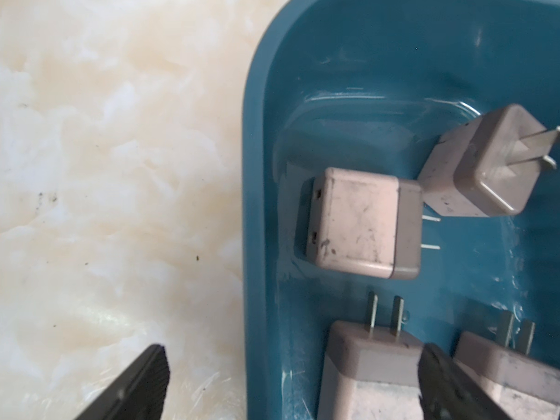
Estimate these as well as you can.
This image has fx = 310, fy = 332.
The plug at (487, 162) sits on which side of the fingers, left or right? right
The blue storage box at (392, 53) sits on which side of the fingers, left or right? right
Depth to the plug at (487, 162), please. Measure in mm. 123
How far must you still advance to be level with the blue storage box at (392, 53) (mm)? 86
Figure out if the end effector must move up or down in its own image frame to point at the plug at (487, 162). up
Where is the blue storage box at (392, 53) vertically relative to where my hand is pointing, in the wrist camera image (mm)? up 76
